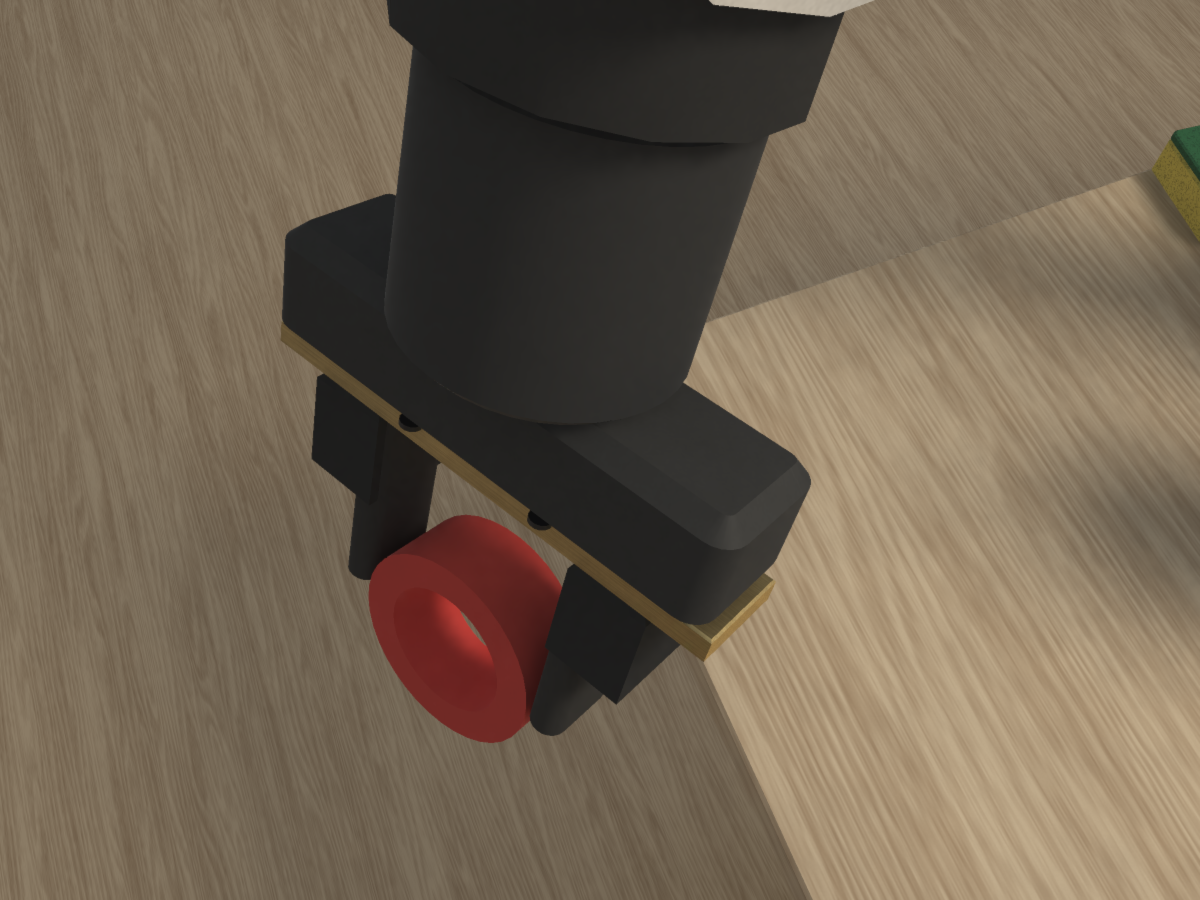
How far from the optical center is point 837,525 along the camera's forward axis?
0.572 metres

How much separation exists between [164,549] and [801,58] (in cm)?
143.3

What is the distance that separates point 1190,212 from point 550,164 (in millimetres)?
622

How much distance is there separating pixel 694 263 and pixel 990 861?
16.45 inches

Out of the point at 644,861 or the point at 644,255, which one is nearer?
the point at 644,255

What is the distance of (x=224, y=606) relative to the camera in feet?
4.606

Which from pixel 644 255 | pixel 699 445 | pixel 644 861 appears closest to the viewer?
pixel 644 255

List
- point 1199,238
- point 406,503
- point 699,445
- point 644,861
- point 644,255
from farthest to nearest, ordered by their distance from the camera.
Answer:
point 644,861
point 1199,238
point 406,503
point 699,445
point 644,255

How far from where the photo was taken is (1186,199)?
25.79 inches

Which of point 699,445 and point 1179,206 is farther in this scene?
point 1179,206

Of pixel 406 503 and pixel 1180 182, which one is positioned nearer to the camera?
pixel 406 503

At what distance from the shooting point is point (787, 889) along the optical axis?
1238mm

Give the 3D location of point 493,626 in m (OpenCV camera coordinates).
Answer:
(-0.022, 0.037, 0.234)

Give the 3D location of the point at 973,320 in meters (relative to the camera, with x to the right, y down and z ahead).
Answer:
(0.211, -0.073, 0.631)

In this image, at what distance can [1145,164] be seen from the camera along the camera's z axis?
1.729 metres

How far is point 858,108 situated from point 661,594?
174.9 centimetres

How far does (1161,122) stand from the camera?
1.770 meters

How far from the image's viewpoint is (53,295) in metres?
1.636

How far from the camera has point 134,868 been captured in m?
1.257

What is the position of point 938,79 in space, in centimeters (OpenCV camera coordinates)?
(55.1, -60.3, 182.0)

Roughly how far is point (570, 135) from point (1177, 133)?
0.624 m

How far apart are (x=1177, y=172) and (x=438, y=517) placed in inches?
39.52

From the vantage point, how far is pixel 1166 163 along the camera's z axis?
0.665 m
